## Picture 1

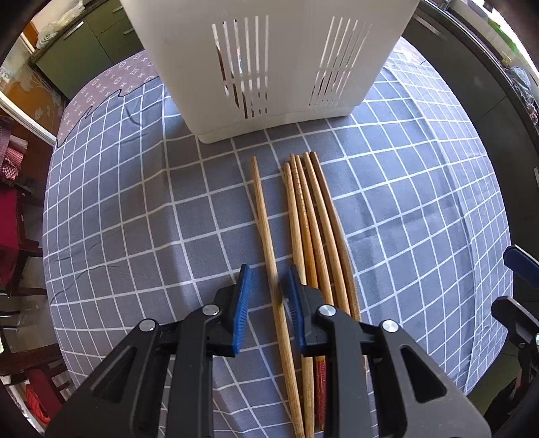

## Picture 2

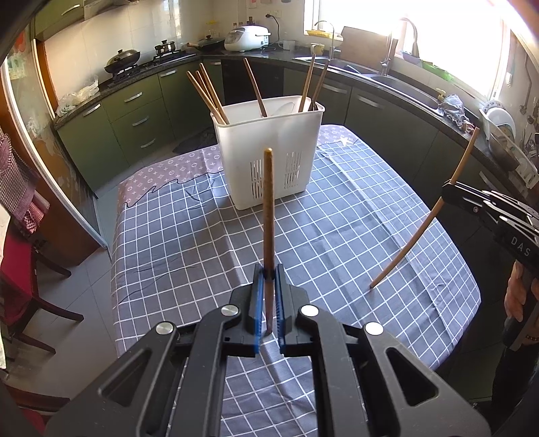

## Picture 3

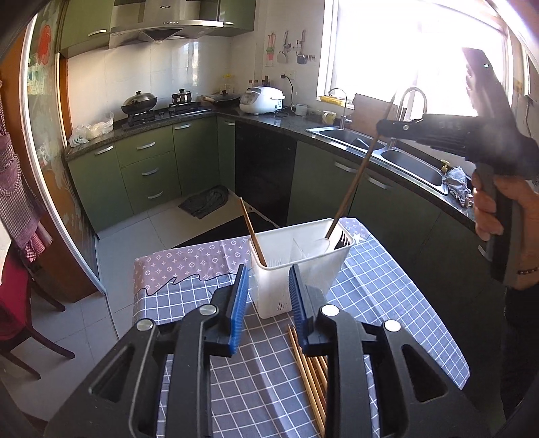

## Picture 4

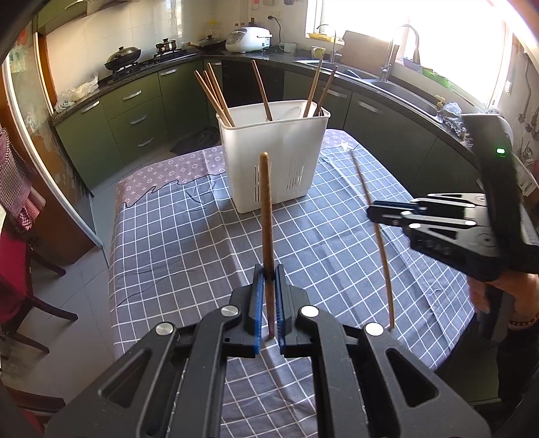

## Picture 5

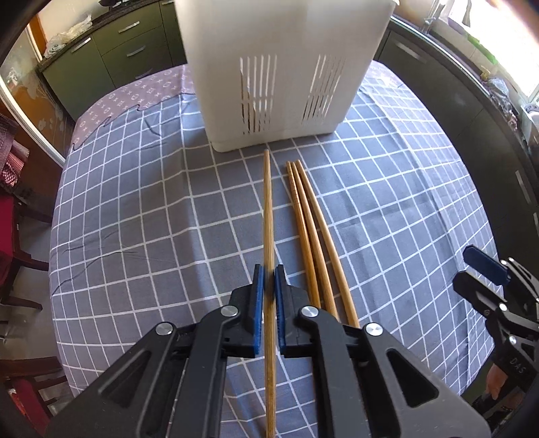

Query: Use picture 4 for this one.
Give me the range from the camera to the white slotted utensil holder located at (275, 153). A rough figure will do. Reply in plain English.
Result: The depth of the white slotted utensil holder located at (275, 153) is 26 centimetres.
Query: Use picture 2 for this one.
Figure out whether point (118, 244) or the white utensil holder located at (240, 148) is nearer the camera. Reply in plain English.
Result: Of point (118, 244) and the white utensil holder located at (240, 148), the one nearer the lens is the white utensil holder located at (240, 148).
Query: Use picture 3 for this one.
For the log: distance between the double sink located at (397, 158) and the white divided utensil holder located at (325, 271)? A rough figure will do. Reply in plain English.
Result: Between the double sink located at (397, 158) and the white divided utensil holder located at (325, 271), the distance is 108 centimetres.
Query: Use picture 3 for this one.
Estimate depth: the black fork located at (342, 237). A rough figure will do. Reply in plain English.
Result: The black fork located at (342, 237) sits 29 centimetres from the camera.
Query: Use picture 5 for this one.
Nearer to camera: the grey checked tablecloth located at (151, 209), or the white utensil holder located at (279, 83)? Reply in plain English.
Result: When the grey checked tablecloth located at (151, 209) and the white utensil holder located at (279, 83) are compared by distance to the camera, the closer is the white utensil holder.
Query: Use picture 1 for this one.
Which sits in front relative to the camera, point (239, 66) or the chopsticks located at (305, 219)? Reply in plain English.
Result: When point (239, 66) and the chopsticks located at (305, 219) are compared by distance to the camera, the closer is point (239, 66).
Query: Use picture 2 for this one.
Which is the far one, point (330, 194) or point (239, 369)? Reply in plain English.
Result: Measured from the camera, the farther of point (330, 194) and point (239, 369) is point (330, 194).
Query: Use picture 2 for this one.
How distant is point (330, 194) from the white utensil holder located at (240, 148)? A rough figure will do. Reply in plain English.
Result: Taking depth into account, the white utensil holder located at (240, 148) and point (330, 194) are 19 centimetres apart.
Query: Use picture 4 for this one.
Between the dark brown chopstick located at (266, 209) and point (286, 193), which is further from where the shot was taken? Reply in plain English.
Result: Looking at point (286, 193) and the dark brown chopstick located at (266, 209), the one further back is point (286, 193).
